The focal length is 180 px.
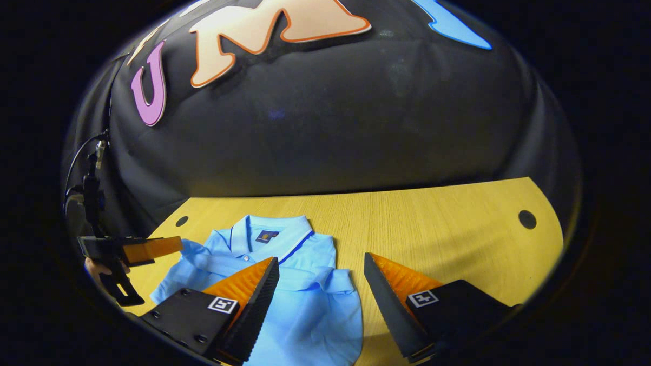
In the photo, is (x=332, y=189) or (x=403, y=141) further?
(x=332, y=189)

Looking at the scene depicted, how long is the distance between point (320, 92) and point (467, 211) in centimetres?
32.5

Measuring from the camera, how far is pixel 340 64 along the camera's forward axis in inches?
8.13

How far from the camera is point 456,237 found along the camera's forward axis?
0.601ft

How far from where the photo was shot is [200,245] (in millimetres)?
250

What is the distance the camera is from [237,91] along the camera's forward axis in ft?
0.805

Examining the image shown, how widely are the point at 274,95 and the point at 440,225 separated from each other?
354 millimetres

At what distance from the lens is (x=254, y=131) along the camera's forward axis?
11.57 inches

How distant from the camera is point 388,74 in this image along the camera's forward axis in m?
0.205

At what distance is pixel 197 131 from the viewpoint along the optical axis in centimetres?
30.3

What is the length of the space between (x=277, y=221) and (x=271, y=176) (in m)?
0.111

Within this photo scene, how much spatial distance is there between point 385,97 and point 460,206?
23.8cm

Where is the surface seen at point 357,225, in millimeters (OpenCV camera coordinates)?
(51, 75, 262)

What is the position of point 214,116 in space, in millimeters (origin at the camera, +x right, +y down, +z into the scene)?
(-226, -156, 278)

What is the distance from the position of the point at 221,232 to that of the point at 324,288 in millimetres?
261

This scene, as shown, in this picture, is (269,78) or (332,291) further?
(269,78)

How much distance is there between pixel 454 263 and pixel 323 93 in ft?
1.088

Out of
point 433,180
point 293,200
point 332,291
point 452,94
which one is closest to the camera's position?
point 332,291

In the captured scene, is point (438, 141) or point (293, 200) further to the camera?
point (293, 200)

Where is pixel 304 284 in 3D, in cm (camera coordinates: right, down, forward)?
(-2.6, 14.7, 18.5)

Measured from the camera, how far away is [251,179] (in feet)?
1.215

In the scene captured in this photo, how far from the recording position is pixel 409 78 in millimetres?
200

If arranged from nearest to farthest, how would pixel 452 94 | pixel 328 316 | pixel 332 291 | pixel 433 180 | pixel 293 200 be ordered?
pixel 328 316, pixel 332 291, pixel 452 94, pixel 433 180, pixel 293 200
